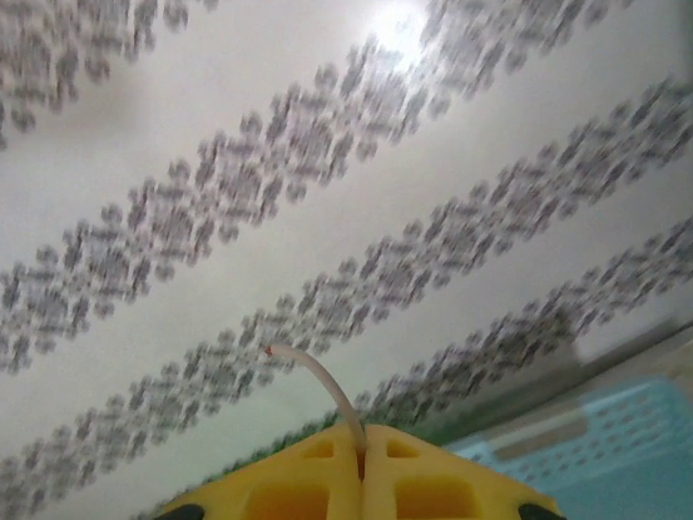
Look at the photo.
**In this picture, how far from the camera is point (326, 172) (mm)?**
359

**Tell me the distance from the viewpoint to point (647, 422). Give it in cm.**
36.8

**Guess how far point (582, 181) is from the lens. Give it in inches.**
15.4

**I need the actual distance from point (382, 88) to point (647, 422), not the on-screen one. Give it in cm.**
31.9

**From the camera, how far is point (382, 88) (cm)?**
33.6

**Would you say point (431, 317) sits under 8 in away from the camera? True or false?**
False

